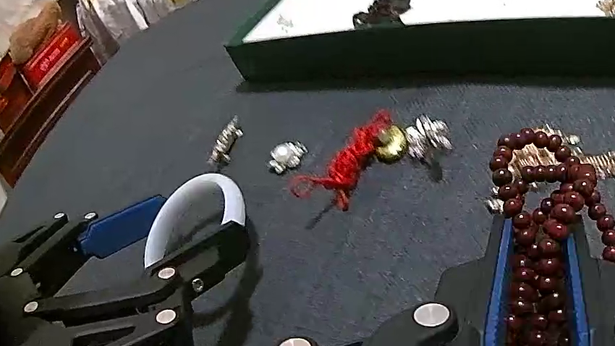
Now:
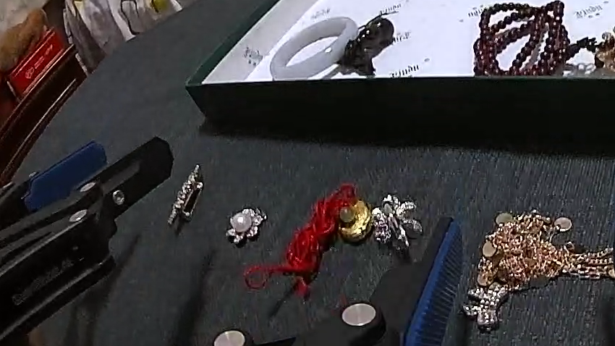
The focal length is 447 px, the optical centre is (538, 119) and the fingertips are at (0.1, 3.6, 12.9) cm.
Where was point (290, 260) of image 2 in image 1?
[331, 175]
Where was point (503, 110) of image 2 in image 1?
[519, 47]
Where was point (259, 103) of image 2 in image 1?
[295, 56]
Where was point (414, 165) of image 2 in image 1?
[442, 97]
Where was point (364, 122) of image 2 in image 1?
[394, 65]
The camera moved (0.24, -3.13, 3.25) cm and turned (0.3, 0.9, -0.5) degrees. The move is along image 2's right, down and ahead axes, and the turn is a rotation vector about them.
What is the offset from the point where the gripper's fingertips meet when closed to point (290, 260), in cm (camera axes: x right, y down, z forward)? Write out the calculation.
Match in image 1: (331, 175)
Lens distortion: too large to triangulate
Estimated depth ≈ 15.4 cm
Right of the camera ≈ -10.0 cm
Down from the camera ≈ 5.7 cm
Offset = (right, down, depth) − fingertips = (-10.0, 5.7, 15.4) − (0.1, 3.6, 12.9) = (-10.1, 2.1, 2.5) cm
Is that point where the fingertips would close? no
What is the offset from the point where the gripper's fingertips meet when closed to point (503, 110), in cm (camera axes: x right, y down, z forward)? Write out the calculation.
Match in image 1: (519, 47)
Lens distortion: small
Corrected for the turn = (519, 47) rotated by (-0.3, -0.9, 0.5) degrees = (513, 49)
Shift in y = 49 − 110 = -61 px
Pixels from centre = 49 − 119 = -70 px
Depth = (focal length × move down − pixels from centre × move ahead) / shift = (447 × (-3.13) − (-70) × 3.25) / (-61) = (-1399.11 − (-227.5)) / (-61) = -1171.61 / (-61) = 19.2 cm
Right of the camera = (x − centre x) × depth / focal length = (503 − 538) × 19.2 / 447 = -1.5 cm
Down from the camera = (y − centre y) × depth / focal length = (110 − 119) × 19.2 / 447 = -0.4 cm
Offset = (right, down, depth) − fingertips = (-1.5, -0.4, 19.2) − (0.1, 3.6, 12.9) = (-1.6, -4.0, 6.3) cm
Is that point where the fingertips would close? no
